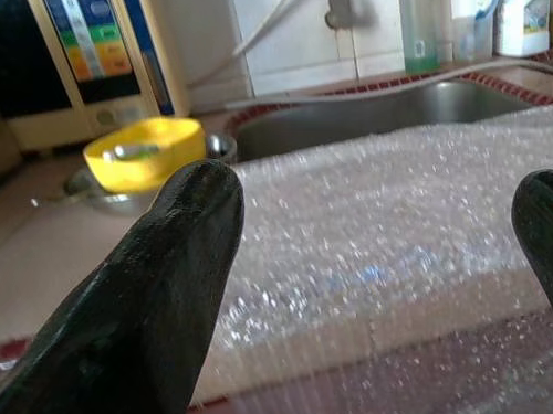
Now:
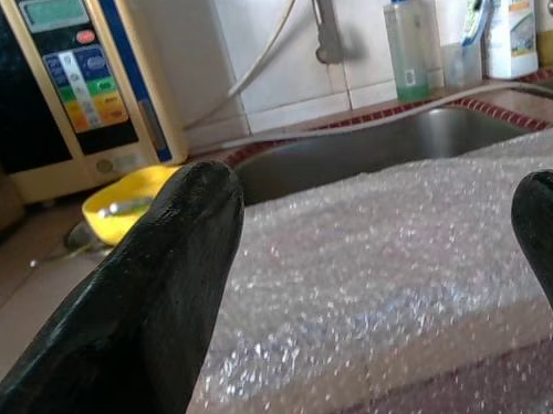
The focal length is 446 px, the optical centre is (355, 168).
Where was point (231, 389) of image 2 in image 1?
[237, 334]
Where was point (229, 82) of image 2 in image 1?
[235, 41]
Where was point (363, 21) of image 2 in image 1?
out of view
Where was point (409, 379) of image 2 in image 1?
[412, 332]
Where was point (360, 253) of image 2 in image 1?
[370, 209]
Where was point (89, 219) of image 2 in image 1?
[90, 165]
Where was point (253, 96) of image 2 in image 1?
[259, 58]
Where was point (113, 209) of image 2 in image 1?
[118, 151]
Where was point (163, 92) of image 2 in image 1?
[168, 44]
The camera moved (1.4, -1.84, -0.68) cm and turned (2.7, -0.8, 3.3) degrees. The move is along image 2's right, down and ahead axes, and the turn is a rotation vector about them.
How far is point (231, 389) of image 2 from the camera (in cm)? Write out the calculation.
Same point in image 1: (237, 334)
Lens distortion: small
With the camera's turn undone = (237, 334) rotated by (-2.7, 0.8, -3.3) degrees = (252, 364)
Disparity in y = 364 − 389 = -25 px
Pixels from centre = 364 − 168 = 196 px
Depth = (focal length × move down − pixels from centre × move ahead) / disparity = (446 × (-1.84) − 196 × (-0.68)) / (-25) = (-820.64 − (-133.28)) / (-25) = -687.36 / (-25) = 27.5 cm
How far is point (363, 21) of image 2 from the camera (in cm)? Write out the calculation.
Same point in image 1: out of view, so can't triangulate
Depth ≈ 79.3 cm
